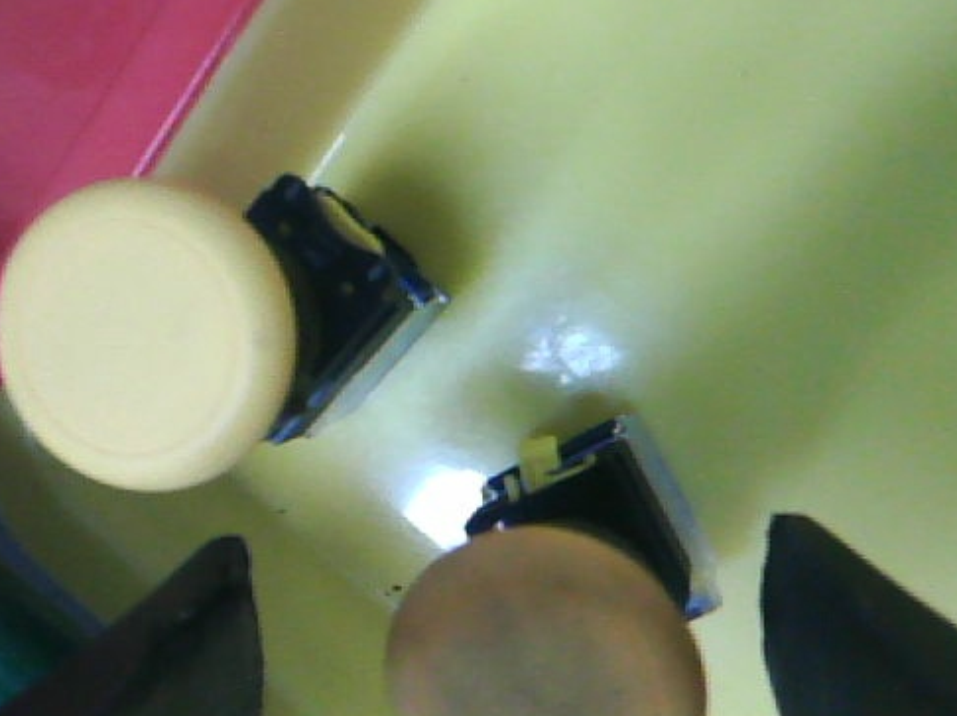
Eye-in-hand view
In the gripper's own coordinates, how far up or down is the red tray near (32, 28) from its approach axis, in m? 0.060 m up
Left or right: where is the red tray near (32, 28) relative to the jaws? Left
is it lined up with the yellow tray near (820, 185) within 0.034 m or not Nope
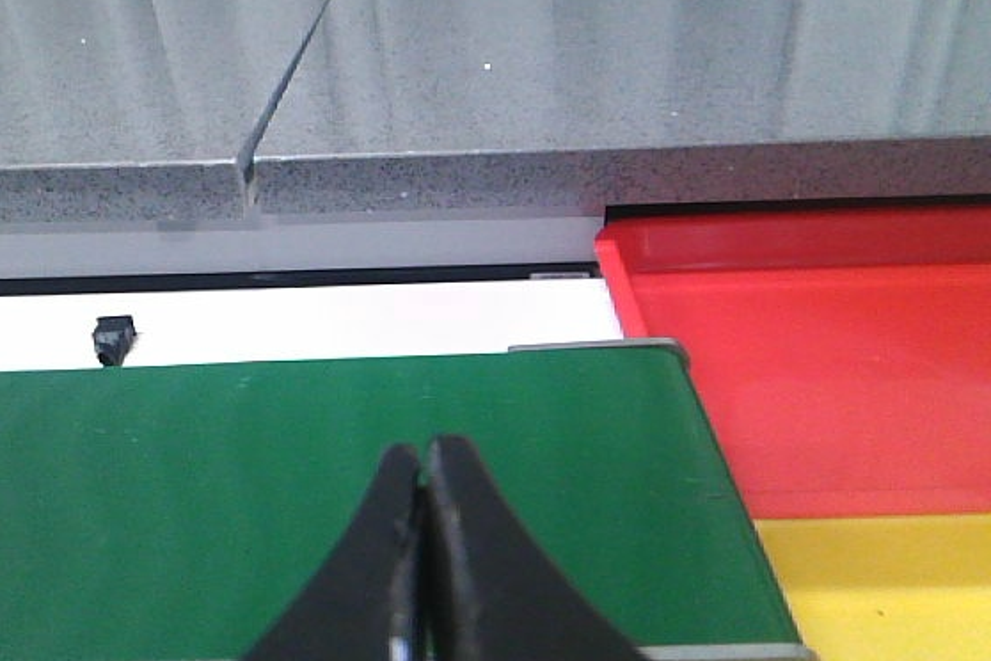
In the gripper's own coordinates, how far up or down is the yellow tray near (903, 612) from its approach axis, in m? 0.176 m down
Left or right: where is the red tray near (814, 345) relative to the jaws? Right
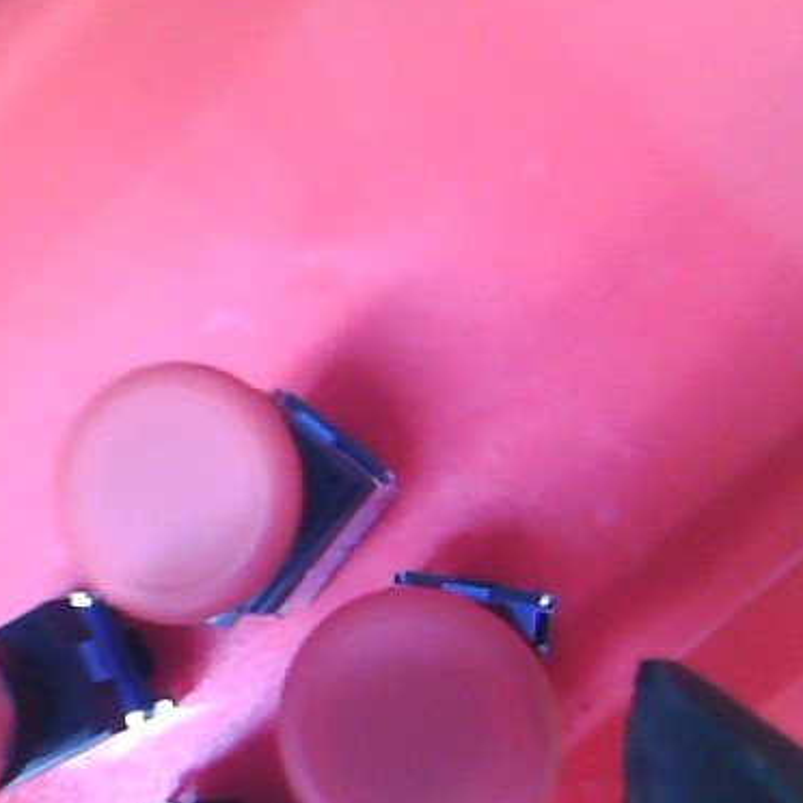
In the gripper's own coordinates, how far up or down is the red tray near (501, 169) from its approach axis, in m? 0.051 m up
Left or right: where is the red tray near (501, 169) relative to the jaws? Right
